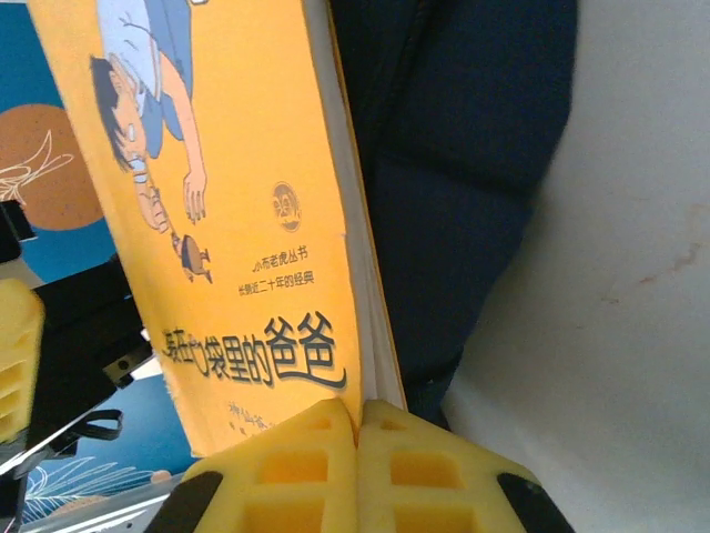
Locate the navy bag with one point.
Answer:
(455, 167)

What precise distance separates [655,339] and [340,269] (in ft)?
0.202

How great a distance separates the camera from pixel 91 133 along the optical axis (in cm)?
16.8

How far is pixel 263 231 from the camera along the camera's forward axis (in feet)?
0.334

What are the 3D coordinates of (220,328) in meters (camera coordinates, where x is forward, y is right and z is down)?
(0.135, -0.041, 0.019)

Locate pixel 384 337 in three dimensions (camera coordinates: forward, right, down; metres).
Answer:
(0.090, 0.007, 0.015)

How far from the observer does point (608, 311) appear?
0.299 feet

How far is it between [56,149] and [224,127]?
0.579 m

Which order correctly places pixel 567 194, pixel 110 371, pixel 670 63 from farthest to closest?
1. pixel 110 371
2. pixel 567 194
3. pixel 670 63

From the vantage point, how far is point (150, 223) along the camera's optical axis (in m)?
0.154

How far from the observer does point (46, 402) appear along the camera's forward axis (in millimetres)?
196

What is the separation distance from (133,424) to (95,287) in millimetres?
559

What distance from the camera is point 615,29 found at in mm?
78

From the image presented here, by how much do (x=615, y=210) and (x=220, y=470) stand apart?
0.278 ft

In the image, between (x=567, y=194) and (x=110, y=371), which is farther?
(x=110, y=371)

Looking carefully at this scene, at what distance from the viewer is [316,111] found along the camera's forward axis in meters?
0.078

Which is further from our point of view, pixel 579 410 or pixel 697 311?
pixel 579 410

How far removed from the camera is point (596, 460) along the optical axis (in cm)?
10.3
